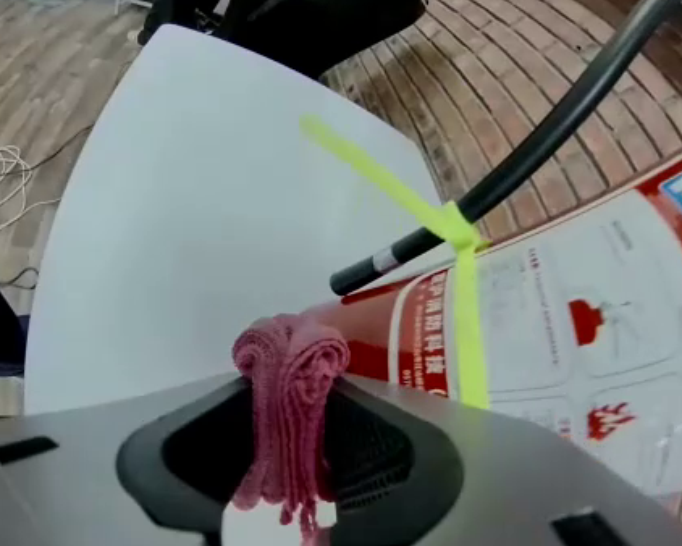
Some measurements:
Question: Which of the point at 288,256 or the point at 390,377 is the shorter distance from the camera?
Answer: the point at 390,377

Question: i need the depth for the bunched pink cloth at 288,386
Answer: around 0.084 m

Question: Depth of the point at 446,328 from the viewer?
Answer: around 0.093 m

